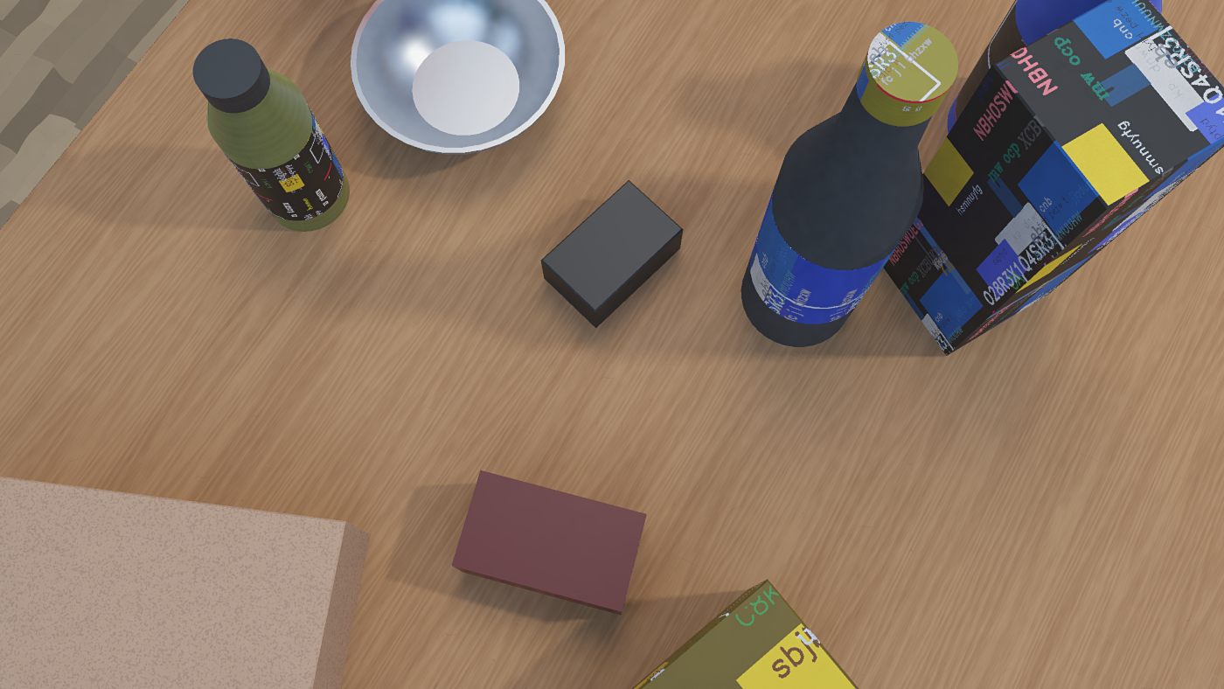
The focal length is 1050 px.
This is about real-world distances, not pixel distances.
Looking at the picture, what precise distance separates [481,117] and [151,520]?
0.275 metres

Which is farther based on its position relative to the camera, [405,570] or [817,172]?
[405,570]

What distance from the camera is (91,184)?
1.933ft

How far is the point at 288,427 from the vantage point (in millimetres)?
549

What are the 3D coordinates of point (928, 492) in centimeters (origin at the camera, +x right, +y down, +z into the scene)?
(16.2, 7.6, 53.9)

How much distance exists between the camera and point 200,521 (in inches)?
19.00

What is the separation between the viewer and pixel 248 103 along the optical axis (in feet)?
1.538

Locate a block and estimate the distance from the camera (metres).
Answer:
[550, 542], 0.495 metres

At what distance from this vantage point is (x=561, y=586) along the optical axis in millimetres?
490

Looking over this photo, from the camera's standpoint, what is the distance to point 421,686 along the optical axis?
512 millimetres

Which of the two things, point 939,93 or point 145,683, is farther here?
point 145,683

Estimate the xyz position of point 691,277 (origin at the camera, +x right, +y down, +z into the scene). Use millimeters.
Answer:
(44, -36, 573)

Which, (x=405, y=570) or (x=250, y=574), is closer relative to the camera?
(x=250, y=574)

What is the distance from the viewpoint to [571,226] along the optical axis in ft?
1.908

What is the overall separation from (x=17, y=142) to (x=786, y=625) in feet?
5.034

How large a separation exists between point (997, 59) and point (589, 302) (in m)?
0.236

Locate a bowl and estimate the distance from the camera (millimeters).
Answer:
[457, 70], 605 millimeters

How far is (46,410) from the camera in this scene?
1.810ft

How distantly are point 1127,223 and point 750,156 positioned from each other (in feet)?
0.672
